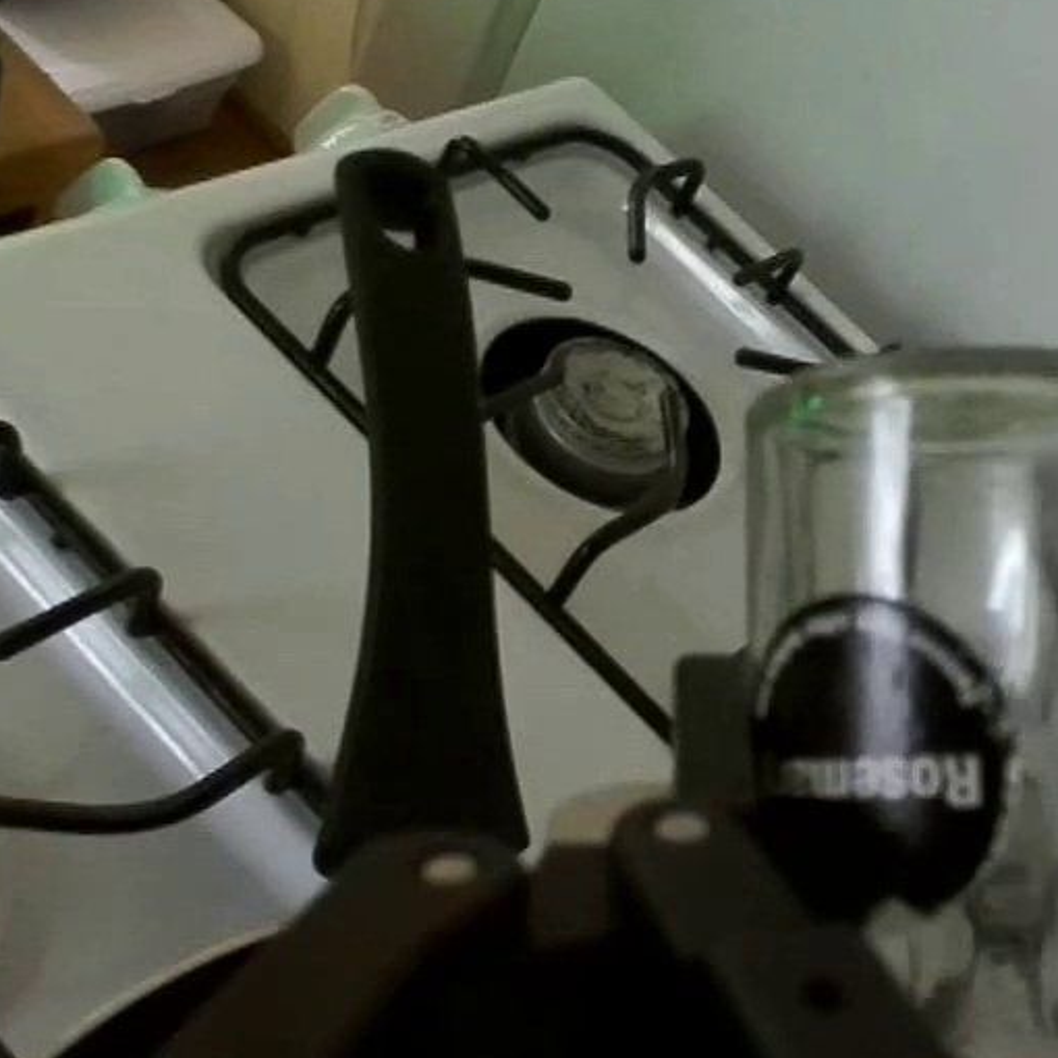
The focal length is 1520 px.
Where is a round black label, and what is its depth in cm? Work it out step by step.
Pixel: (878, 700)
Opposite edges: (874, 598), (891, 895)
Size in the image = √((891 − 874)² + (895 − 598)²) = 297 px
Real size ≈ 2.8 cm
Depth = focal length × real size / size in the image = 1520 × 2.8 / 297 = 14.3 cm
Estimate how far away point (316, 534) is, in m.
0.454
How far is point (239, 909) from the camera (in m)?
0.384
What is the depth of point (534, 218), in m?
0.612
